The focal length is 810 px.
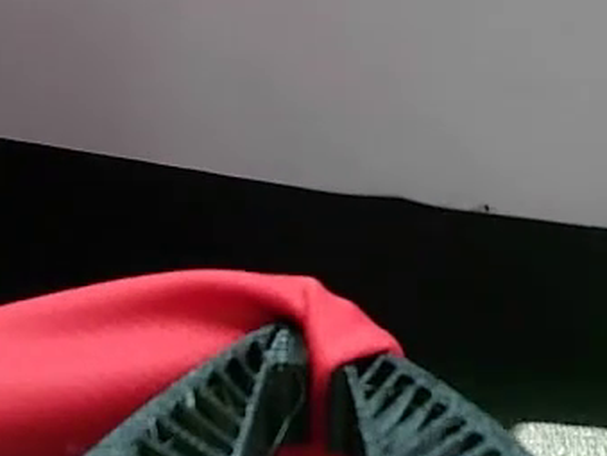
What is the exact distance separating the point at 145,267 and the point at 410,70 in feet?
0.50

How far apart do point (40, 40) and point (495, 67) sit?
20.7cm

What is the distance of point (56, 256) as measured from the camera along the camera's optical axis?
379mm

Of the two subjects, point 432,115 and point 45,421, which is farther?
point 432,115

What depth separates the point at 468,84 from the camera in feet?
1.24

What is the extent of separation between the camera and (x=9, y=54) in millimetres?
384

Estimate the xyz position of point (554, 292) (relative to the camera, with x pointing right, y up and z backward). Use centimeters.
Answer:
(12.6, -3.2, -39.6)

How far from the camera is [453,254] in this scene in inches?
15.82

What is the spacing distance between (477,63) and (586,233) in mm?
120

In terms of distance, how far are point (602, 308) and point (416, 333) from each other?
0.10 m

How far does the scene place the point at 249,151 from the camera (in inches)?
16.31

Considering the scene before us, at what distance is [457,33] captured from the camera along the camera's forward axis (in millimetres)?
355

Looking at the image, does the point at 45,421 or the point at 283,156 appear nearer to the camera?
the point at 45,421

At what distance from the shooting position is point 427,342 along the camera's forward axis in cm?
37.1

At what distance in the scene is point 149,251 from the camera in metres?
0.39

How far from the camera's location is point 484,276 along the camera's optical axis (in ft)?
1.30

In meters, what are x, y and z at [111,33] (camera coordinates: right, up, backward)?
(-0.085, 0.087, -0.370)

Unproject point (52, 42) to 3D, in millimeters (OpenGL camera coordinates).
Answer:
(-112, 84, -377)

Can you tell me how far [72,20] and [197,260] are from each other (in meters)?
0.12

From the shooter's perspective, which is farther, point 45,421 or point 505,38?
point 505,38

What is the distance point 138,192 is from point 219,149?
45mm
